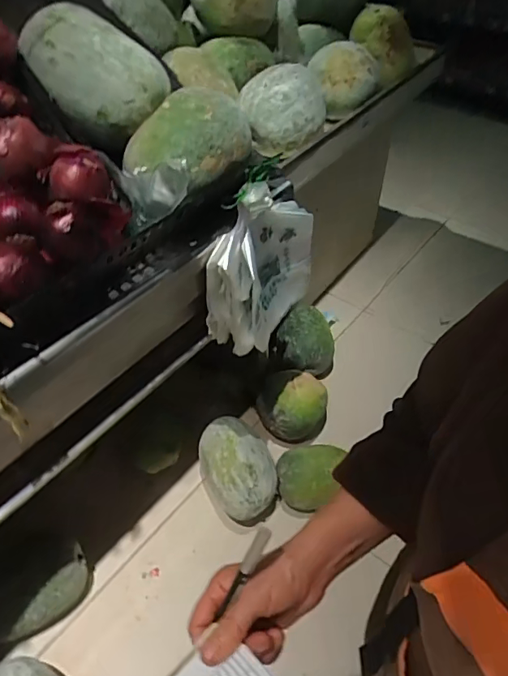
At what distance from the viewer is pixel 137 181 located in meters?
0.812

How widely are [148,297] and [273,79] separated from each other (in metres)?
0.760

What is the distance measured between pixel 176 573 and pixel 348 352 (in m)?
1.156

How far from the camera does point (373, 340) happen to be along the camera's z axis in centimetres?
219.4

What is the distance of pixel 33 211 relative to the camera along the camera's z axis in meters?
0.727

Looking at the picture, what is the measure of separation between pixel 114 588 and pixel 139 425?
454 mm

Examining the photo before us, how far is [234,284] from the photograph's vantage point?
40.44 inches

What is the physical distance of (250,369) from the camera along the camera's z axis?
6.153 feet

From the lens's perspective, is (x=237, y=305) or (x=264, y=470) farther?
(x=264, y=470)

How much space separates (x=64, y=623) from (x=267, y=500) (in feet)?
1.991

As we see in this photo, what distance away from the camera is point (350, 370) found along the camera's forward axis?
2180 mm

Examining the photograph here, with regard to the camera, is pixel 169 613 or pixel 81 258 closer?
pixel 81 258

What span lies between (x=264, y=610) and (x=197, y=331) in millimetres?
816

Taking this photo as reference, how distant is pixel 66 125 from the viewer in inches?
35.33

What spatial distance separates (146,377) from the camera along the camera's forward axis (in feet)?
3.669

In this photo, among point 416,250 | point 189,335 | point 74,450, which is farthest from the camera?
point 416,250

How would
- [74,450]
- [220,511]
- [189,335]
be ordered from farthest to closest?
[220,511] > [189,335] > [74,450]

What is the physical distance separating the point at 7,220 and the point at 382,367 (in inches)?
71.29

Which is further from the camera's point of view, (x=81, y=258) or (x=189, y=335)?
(x=189, y=335)

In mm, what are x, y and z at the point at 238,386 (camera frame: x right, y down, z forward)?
(-60, 182, 1867)

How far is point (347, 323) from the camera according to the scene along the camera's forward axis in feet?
7.055

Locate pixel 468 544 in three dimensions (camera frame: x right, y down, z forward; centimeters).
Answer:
(11.8, 11.3, 27.2)

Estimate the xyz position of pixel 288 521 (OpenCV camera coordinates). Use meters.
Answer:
(0.103, 0.548, 1.480)
